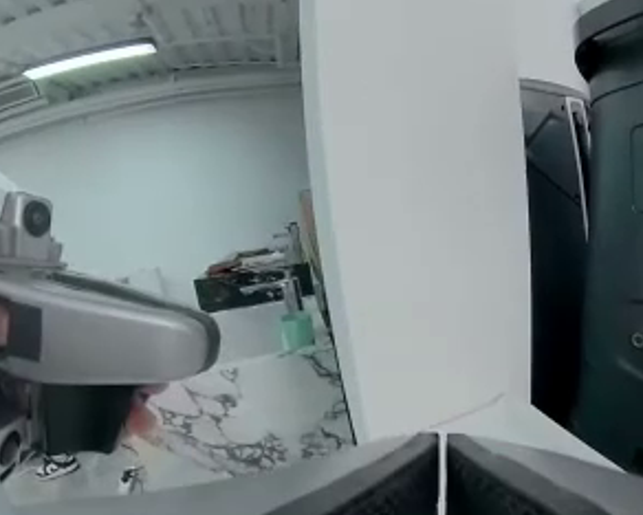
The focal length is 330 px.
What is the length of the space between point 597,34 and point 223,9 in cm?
330.9

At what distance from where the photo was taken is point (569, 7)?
130.0 cm

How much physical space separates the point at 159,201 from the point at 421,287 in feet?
13.049

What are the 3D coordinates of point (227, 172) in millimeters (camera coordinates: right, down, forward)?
(-1044, -912, 3759)

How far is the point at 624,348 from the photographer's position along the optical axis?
1.133ft

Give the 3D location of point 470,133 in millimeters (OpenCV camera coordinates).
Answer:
(155, -141, 327)

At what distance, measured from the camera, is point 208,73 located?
357.4cm

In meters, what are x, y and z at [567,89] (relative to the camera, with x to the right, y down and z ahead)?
(0.595, -0.456, 0.642)

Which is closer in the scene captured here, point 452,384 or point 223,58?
point 452,384

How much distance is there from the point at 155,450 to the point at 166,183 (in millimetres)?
3608

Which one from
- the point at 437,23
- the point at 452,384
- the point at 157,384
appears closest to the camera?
the point at 157,384

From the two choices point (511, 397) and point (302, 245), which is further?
point (302, 245)

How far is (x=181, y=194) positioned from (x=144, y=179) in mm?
474

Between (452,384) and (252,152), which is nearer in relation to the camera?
(452,384)

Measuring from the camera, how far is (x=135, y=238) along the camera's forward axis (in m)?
3.811

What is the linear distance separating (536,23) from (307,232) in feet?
5.783

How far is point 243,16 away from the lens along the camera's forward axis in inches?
110.94

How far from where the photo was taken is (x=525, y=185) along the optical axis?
343 millimetres

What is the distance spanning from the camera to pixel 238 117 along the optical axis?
3700 millimetres

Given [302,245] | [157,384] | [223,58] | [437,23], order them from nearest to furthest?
1. [157,384]
2. [437,23]
3. [302,245]
4. [223,58]

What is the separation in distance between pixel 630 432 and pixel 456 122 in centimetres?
54.1

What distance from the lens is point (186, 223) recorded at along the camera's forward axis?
380.7 cm

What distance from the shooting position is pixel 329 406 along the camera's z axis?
685 millimetres
